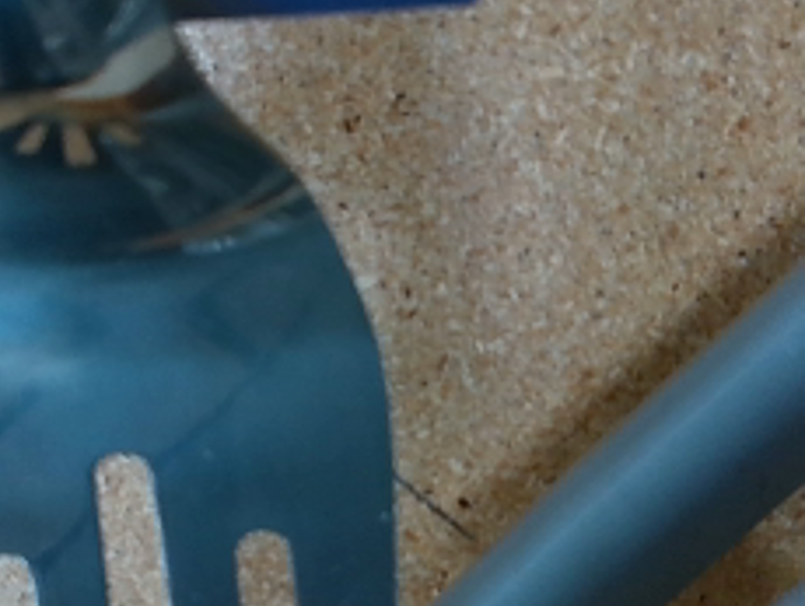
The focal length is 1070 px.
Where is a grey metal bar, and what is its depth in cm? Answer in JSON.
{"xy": [708, 457], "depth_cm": 13.7}
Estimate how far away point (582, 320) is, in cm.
16.0
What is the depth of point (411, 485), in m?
0.17
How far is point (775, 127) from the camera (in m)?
0.15
